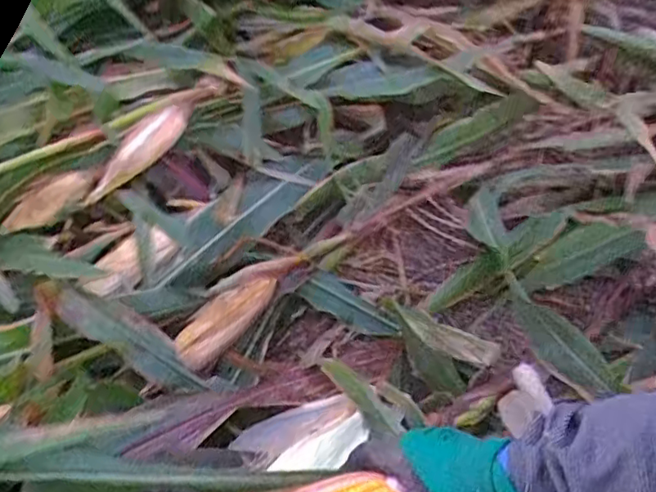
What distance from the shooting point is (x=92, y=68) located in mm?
1055

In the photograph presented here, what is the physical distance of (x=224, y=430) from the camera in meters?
0.65

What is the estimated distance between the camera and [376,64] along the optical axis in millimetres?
927

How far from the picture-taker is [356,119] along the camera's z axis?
1.03 metres

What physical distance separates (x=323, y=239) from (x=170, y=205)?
9.31 inches

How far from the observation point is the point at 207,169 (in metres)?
0.93

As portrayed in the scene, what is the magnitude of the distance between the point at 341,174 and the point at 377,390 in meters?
0.35

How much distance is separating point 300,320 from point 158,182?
1.036ft

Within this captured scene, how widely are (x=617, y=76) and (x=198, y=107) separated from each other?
2.870ft

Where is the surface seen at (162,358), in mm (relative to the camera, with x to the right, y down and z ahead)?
(-195, 132, 682)

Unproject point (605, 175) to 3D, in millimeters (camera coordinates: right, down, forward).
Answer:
(463, -118, 966)

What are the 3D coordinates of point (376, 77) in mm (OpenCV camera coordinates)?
(80, -279, 955)

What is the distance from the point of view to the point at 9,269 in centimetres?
77.5

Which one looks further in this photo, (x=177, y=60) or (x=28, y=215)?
(x=177, y=60)

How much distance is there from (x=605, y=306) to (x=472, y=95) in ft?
1.34

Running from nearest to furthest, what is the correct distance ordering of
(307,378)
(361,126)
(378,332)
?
1. (307,378)
2. (378,332)
3. (361,126)

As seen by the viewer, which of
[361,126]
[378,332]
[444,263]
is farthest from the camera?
[361,126]

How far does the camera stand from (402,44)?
0.92m

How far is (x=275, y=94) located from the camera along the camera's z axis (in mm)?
888

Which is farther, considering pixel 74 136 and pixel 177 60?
pixel 177 60

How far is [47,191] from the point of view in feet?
2.80

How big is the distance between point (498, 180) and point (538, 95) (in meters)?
0.17
